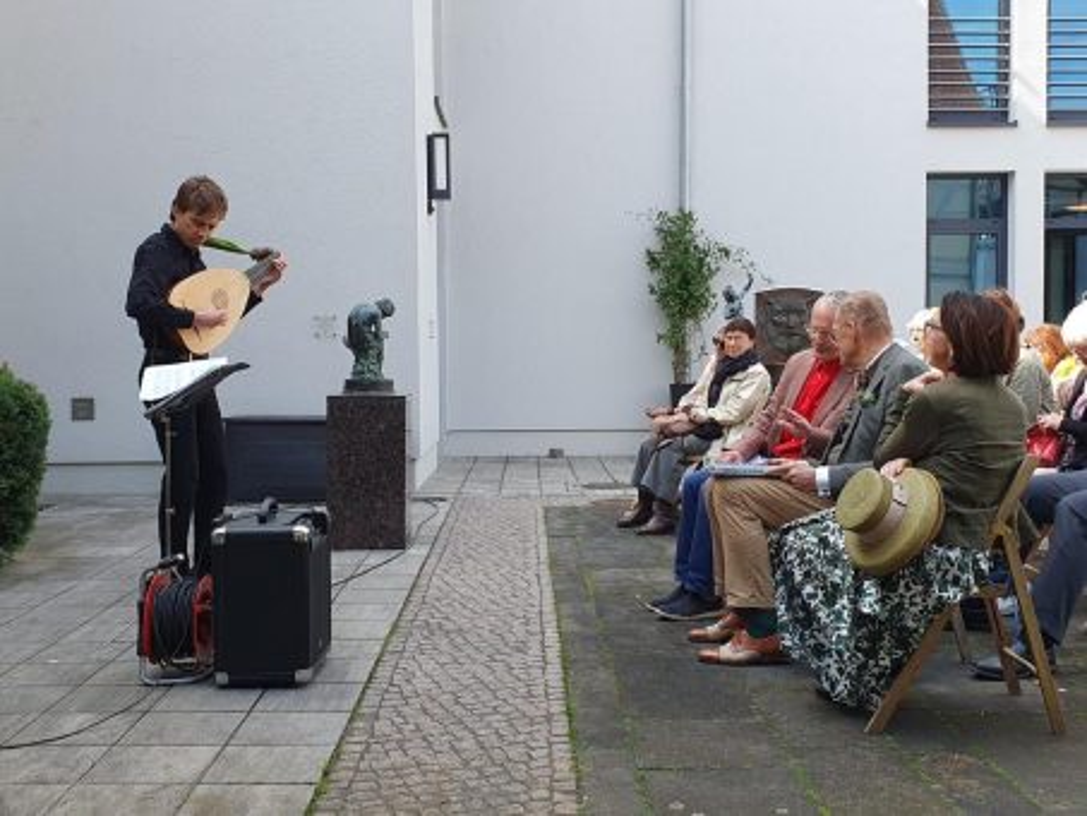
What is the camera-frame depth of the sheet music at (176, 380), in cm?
470.7
